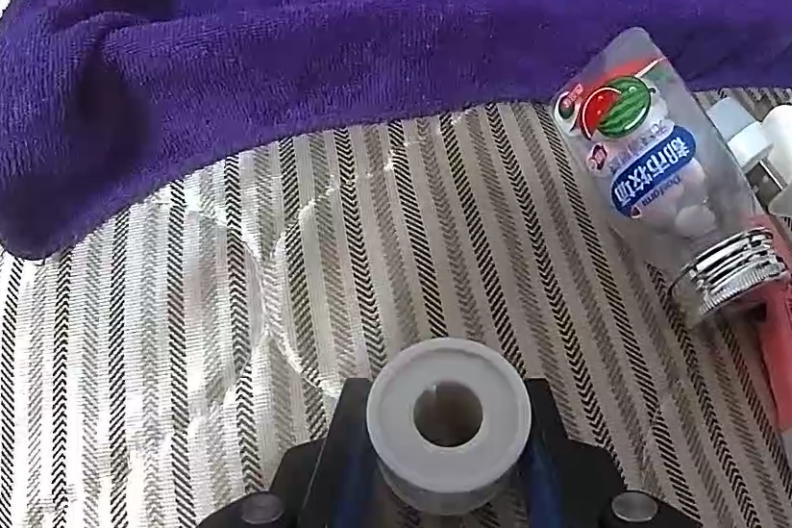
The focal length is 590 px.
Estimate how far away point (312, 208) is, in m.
0.153
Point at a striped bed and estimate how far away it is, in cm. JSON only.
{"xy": [70, 396], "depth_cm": 11.7}
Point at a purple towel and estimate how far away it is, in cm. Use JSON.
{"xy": [407, 2], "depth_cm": 14.5}
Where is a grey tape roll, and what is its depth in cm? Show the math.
Location: (450, 425)
Edge pixels: (375, 450), (528, 398)
Apparent size = √((528 − 375)² + (450 − 398)²) = 162 px
Actual size ≈ 2.8 cm
Distance from the camera = focal length × actual size / apparent size = 590 × 2.8 / 162 = 10.2 cm
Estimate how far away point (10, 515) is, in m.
0.099
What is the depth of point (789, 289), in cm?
14.7
